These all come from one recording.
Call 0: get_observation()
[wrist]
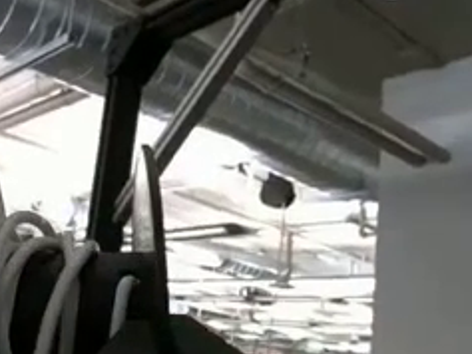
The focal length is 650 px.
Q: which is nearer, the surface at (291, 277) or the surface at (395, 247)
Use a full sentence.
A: Of the two, the surface at (291, 277) and the surface at (395, 247), the one nearest the camera is the surface at (395, 247).
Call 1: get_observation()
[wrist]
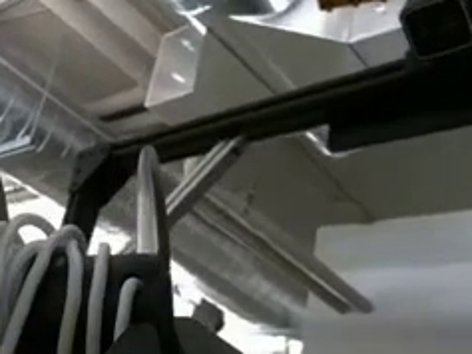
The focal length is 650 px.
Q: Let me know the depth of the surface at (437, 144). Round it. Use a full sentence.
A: The picture puts the surface at (437, 144) at a depth of 3.4 meters.
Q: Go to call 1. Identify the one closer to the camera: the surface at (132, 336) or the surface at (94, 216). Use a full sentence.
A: Checking the surface at (132, 336) against the surface at (94, 216), the one with less depth is the surface at (132, 336).
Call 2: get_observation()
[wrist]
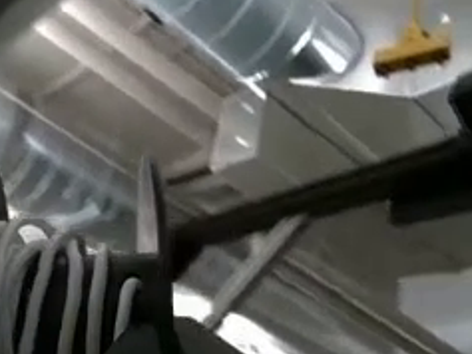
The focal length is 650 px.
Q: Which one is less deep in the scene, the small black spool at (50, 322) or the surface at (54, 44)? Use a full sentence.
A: Between the small black spool at (50, 322) and the surface at (54, 44), the one that comes first in depth is the small black spool at (50, 322).
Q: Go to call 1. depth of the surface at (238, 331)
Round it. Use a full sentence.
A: Looking through the camera, the surface at (238, 331) is about 4.5 meters away.
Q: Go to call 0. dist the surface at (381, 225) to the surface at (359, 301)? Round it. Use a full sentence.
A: The distance separating the surface at (381, 225) and the surface at (359, 301) is roughly 0.8 meters.
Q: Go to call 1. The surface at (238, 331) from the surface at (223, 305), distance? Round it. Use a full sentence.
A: The 3D distance between the surface at (238, 331) and the surface at (223, 305) comes to 0.4 meters.
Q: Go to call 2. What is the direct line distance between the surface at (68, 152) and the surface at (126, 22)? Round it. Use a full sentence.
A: From the surface at (68, 152) to the surface at (126, 22) it is 0.7 meters.
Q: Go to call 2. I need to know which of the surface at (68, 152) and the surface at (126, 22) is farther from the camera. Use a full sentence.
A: Seen from the camera, of the surface at (68, 152) and the surface at (126, 22) the further one is the surface at (68, 152).
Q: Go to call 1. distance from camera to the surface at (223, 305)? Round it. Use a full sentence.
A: The surface at (223, 305) appears at a camera distance of 4.2 meters.
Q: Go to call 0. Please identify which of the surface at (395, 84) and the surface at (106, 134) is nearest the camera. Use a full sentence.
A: Between the surface at (395, 84) and the surface at (106, 134), the lens is nearest to the surface at (106, 134).
